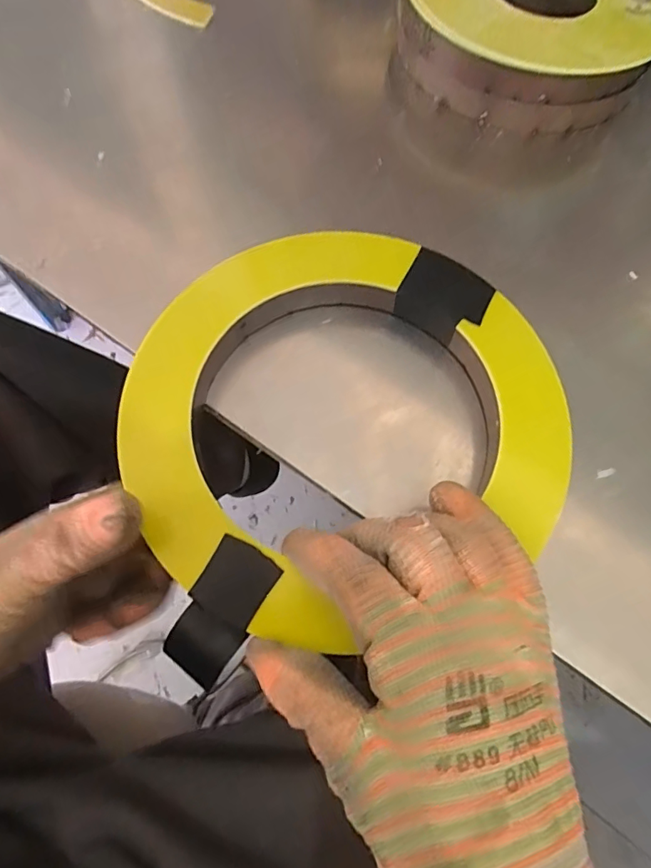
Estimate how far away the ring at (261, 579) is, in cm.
25.0
